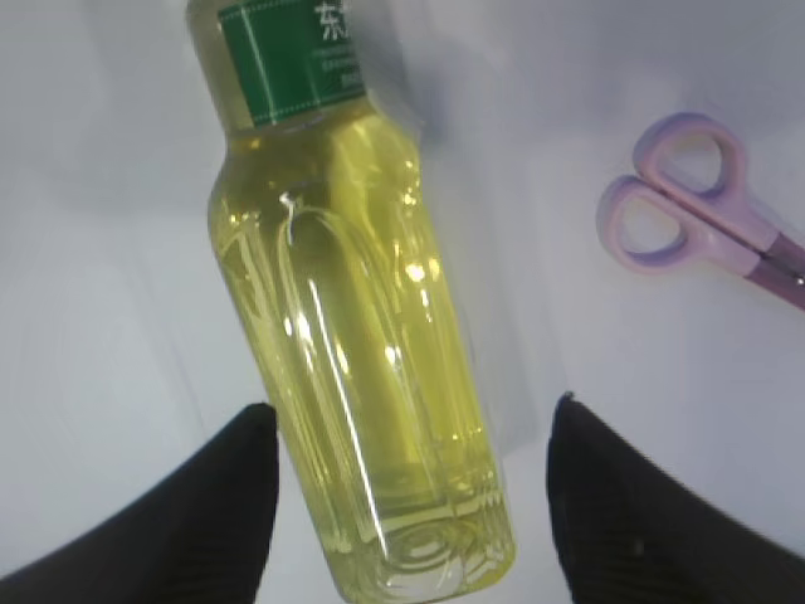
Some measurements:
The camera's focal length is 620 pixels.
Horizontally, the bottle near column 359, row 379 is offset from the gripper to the left.
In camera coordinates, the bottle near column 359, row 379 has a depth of 170 millimetres.
